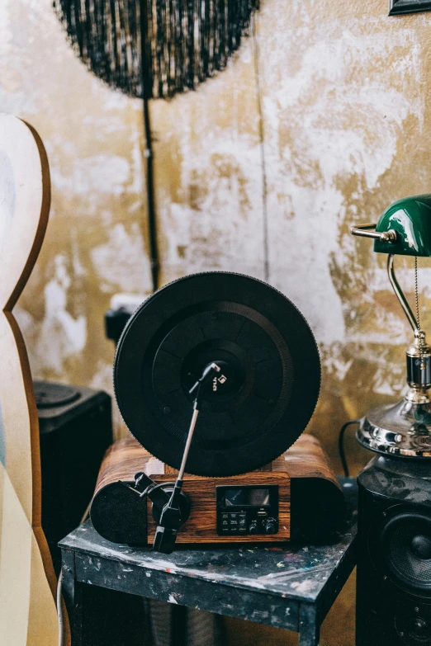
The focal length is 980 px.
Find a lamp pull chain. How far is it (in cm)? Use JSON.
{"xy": [418, 316], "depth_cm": 139.4}
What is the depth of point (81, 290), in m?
1.789
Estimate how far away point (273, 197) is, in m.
1.600
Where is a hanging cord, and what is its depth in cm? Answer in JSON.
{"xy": [262, 142], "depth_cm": 159.0}
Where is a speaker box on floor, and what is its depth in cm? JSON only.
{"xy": [70, 454], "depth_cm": 157.7}
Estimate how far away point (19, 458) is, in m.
1.440
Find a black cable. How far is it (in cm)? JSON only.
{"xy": [150, 196], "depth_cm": 169.1}
